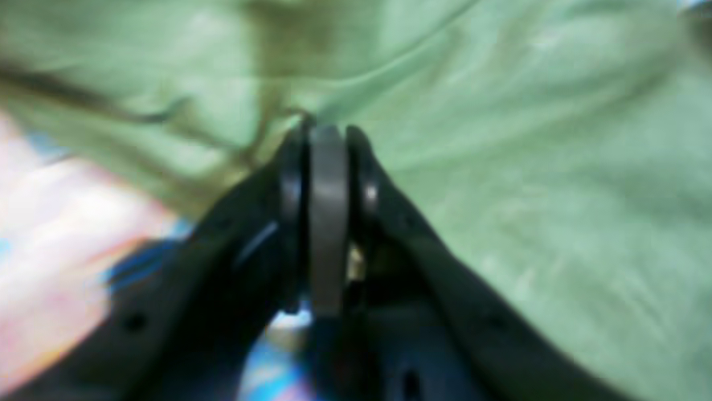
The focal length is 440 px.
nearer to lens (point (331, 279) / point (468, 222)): point (331, 279)
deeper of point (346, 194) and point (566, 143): point (566, 143)
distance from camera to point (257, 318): 9.0 centimeters
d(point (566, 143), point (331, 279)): 10.3 centimeters
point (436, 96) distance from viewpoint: 13.5 centimeters
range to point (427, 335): 7.2 centimeters
